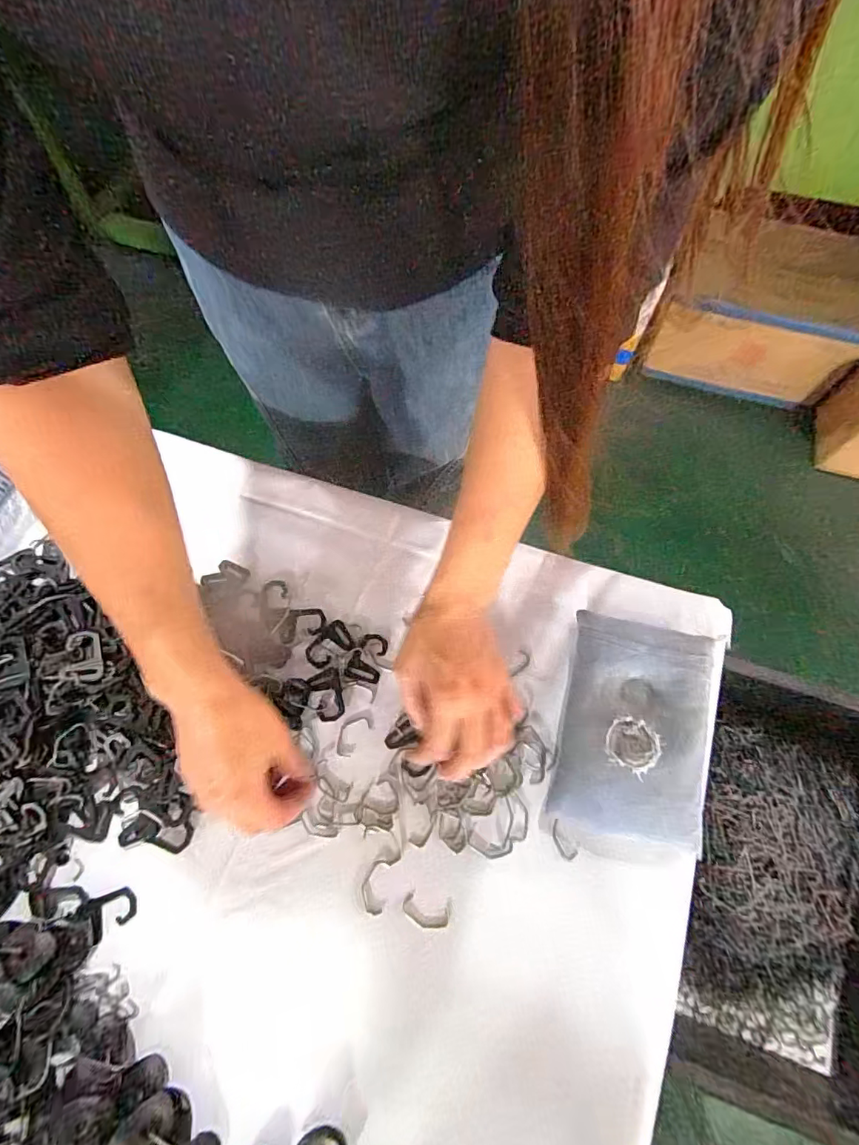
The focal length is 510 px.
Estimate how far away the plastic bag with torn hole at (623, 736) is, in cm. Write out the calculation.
Edge pixels: (656, 625), (617, 858)
Real size: about 18.8 cm
Apparent size = sqrt((656 - 617)^2 + (858 - 625)^2) = 236 px
Depth = focal length * real size / apparent size = 510 * 18.8 / 236 = 40.6 cm
